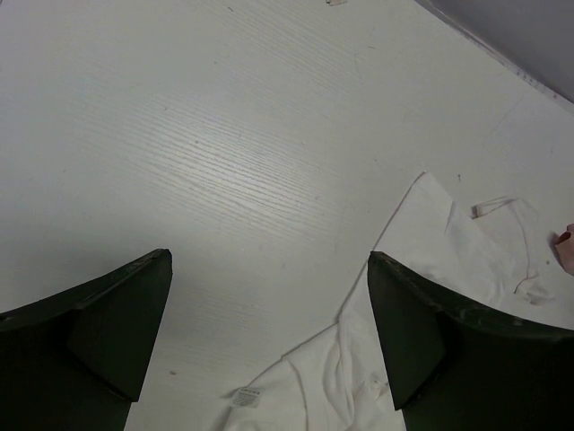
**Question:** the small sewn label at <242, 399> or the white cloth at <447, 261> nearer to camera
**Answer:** The small sewn label

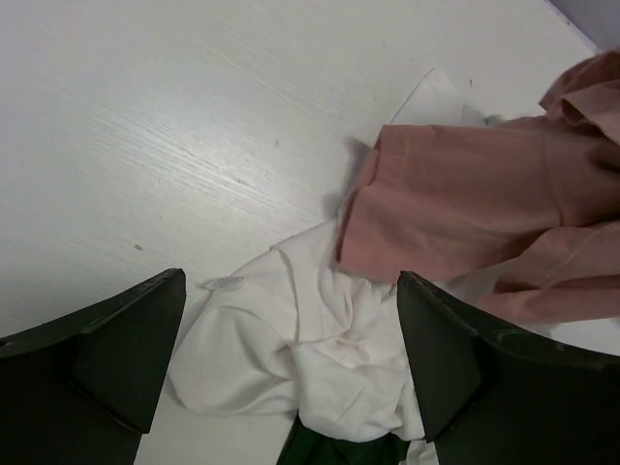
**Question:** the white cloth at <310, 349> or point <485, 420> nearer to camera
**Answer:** Point <485, 420>

